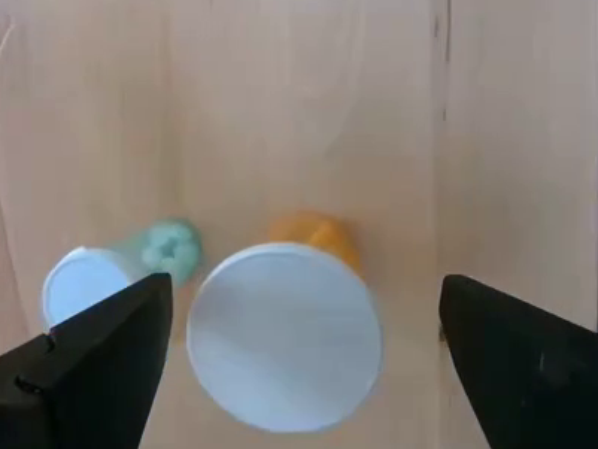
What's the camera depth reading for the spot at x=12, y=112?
Maybe 17.6 centimetres.

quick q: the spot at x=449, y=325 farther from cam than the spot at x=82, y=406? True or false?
true

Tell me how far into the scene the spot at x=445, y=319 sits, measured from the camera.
Close to 10.9 centimetres.

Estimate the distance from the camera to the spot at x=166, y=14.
16.4 centimetres from the camera.

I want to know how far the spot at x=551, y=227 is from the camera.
Around 16.7 centimetres.

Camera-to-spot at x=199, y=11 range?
Roughly 16.3 centimetres from the viewpoint.

